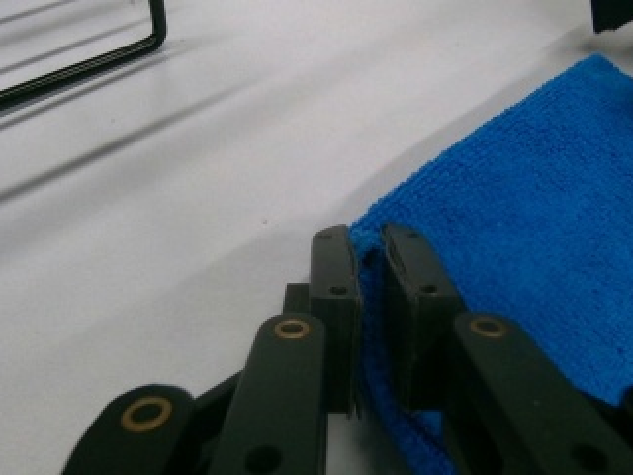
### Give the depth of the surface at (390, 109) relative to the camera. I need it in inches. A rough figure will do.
It's roughly 6 in from the lens.

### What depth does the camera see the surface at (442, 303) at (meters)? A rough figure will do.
The depth is 0.07 m.

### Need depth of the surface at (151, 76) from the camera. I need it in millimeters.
133 mm, roughly.

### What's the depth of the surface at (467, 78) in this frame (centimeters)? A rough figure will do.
Somewhere near 16 cm.

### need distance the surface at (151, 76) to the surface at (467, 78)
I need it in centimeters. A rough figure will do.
~11 cm

